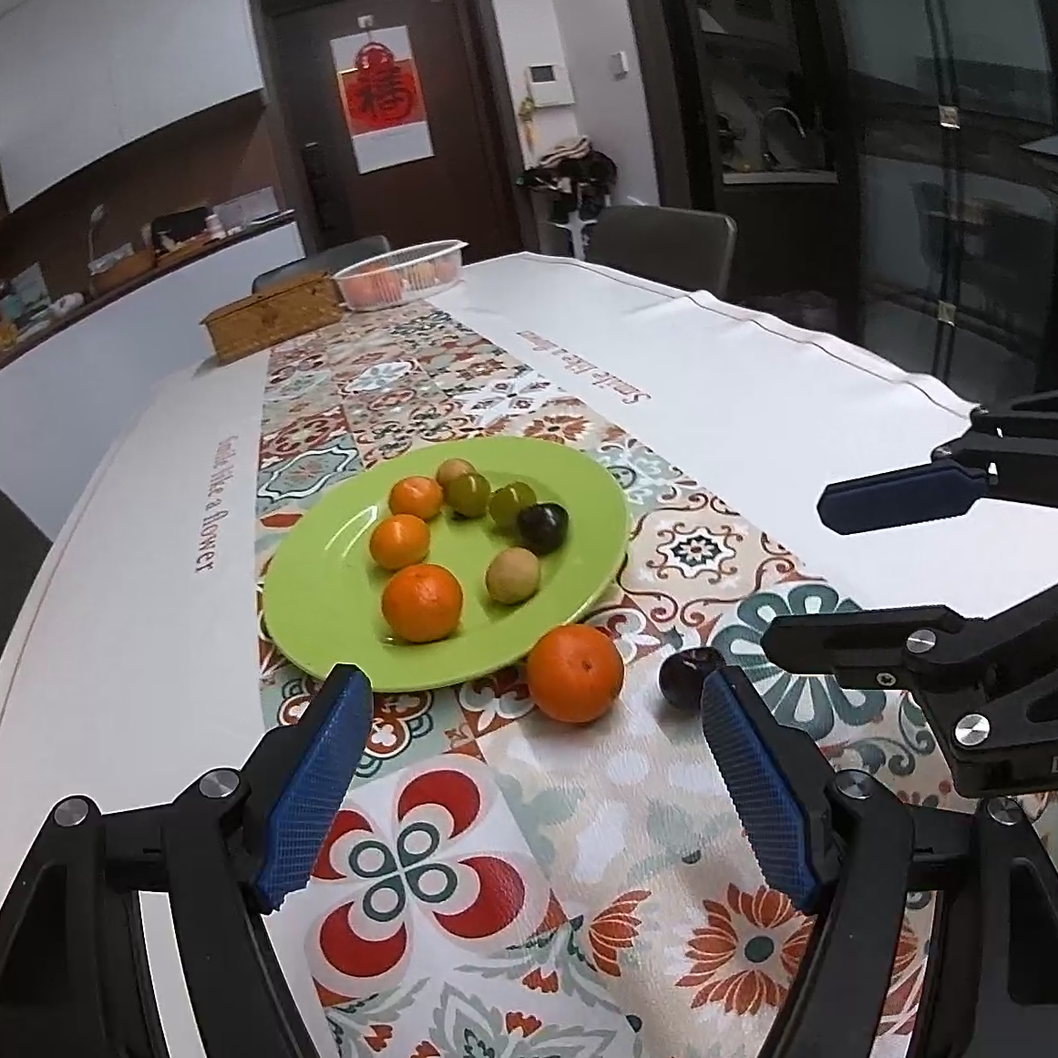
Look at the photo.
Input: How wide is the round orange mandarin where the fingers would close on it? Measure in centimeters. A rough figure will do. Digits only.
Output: 4
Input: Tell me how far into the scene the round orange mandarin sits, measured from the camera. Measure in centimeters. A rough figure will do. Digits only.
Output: 21
